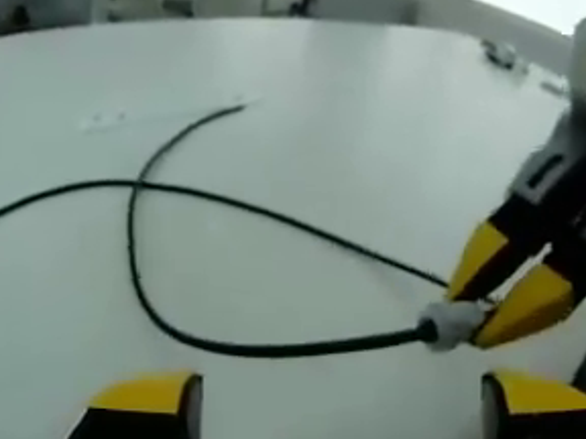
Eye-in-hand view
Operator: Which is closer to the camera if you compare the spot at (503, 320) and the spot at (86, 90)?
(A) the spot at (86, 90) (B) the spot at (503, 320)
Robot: (B)
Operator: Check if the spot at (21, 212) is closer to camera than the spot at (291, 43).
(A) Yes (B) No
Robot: (A)
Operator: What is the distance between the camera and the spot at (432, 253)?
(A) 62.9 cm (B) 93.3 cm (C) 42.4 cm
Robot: (C)
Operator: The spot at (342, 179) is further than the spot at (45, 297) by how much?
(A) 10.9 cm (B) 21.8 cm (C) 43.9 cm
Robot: (B)
